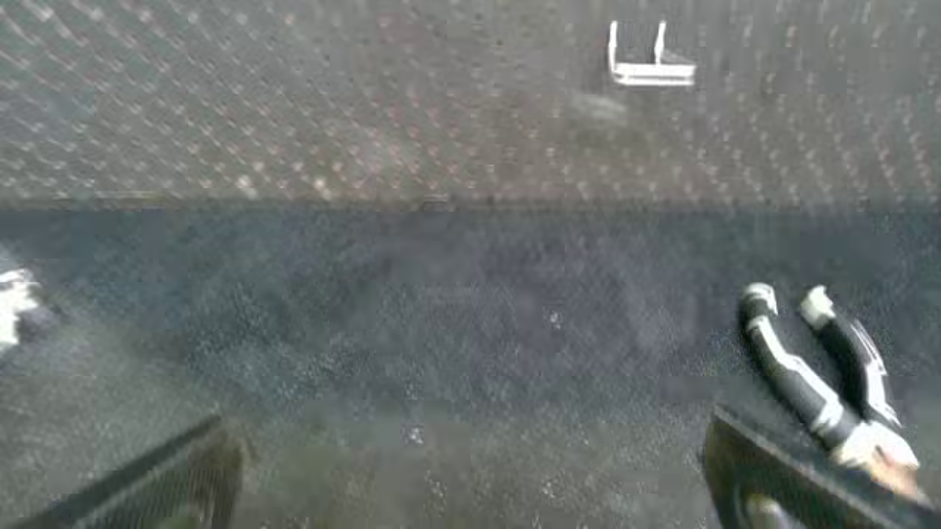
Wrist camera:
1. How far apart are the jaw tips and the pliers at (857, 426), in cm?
23.1
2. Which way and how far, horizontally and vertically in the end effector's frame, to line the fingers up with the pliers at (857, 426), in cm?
18.2 right, then 9.4 down
